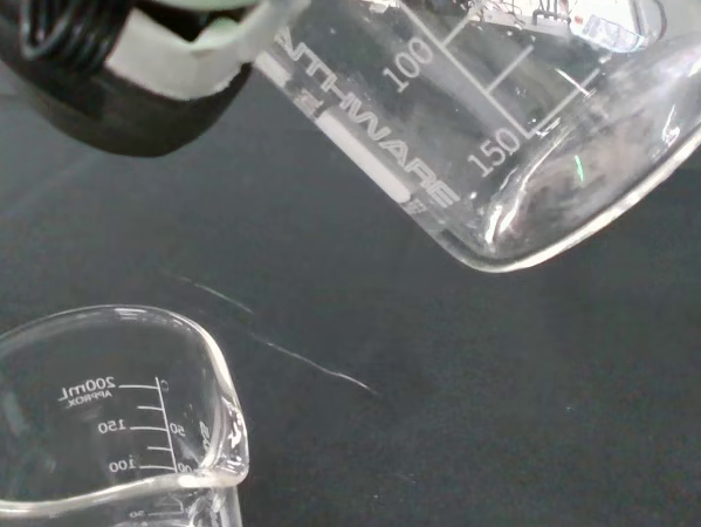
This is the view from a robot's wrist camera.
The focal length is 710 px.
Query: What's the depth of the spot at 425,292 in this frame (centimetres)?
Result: about 37.7 centimetres
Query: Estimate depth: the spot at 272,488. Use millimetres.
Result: about 272 millimetres
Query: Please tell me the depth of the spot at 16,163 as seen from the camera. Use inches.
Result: about 20.0 inches
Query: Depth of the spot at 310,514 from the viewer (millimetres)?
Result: about 262 millimetres
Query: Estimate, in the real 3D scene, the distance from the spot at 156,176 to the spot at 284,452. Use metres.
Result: about 0.268 metres
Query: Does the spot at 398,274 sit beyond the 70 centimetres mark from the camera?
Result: no
